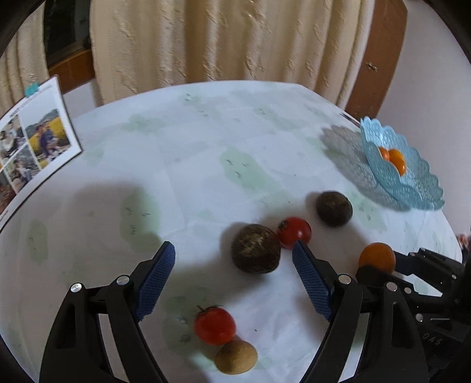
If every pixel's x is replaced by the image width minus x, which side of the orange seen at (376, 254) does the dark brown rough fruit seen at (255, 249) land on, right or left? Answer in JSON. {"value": "right"}
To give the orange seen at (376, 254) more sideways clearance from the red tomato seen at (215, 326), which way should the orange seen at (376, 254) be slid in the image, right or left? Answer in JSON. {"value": "right"}
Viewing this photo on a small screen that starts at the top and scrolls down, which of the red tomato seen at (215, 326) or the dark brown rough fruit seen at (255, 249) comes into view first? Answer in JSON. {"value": "the dark brown rough fruit"}
